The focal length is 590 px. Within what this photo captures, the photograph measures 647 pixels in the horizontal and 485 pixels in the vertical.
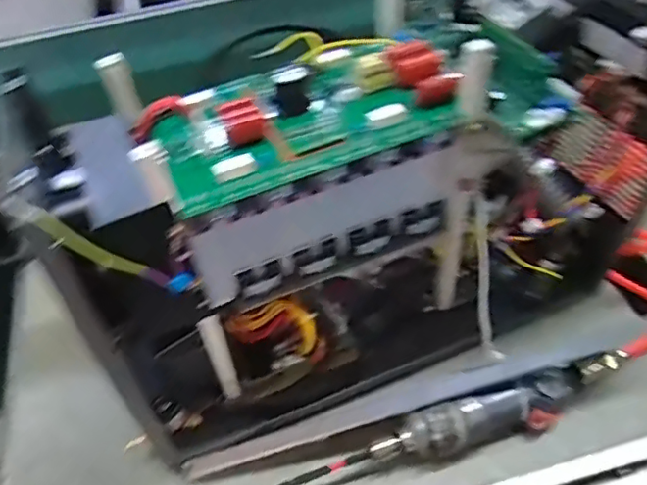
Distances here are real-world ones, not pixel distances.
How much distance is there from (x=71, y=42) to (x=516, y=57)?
0.97 metres

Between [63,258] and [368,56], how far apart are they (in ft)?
0.84

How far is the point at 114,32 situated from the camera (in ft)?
3.60

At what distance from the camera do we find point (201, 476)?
49.2 cm

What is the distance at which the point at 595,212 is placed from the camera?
436mm

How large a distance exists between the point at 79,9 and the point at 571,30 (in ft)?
3.93

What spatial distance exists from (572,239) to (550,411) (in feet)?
0.55

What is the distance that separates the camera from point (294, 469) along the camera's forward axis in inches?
19.60

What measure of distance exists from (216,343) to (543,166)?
274 mm

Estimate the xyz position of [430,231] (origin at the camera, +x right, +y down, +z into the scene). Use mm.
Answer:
(87, -9, 485)

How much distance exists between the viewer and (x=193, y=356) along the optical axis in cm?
48.7

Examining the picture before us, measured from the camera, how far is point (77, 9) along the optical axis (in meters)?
1.32

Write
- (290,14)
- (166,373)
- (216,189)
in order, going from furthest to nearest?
1. (290,14)
2. (166,373)
3. (216,189)

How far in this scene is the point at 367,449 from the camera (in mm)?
485

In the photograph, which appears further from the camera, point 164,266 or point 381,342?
point 381,342

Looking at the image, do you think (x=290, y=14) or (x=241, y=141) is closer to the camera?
(x=241, y=141)

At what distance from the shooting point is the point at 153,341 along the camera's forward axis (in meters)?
0.43

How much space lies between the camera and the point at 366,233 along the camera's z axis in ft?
1.53

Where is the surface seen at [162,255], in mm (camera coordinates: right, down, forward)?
(-103, 8, 370)

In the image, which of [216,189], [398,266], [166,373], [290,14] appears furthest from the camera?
[290,14]

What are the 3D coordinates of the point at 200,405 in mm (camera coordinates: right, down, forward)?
(-107, 142, 508)

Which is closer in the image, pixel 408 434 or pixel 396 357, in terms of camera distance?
pixel 408 434

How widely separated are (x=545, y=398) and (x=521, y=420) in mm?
28
